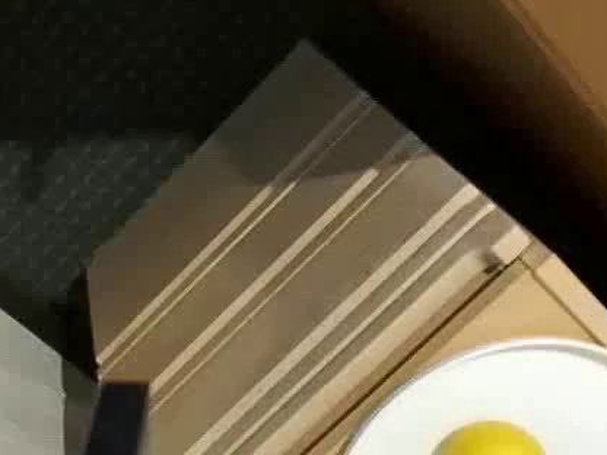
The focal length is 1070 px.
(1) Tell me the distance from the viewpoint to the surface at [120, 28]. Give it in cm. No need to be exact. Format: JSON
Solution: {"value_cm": 133}
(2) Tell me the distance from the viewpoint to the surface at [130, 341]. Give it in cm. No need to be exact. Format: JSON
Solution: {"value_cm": 109}
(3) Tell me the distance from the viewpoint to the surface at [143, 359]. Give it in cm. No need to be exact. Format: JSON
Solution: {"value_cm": 103}
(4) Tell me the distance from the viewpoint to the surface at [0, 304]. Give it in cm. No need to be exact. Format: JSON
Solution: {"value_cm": 143}
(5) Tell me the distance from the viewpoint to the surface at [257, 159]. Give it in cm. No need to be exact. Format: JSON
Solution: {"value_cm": 116}
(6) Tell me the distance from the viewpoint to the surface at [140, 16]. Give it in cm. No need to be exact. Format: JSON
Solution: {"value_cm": 133}
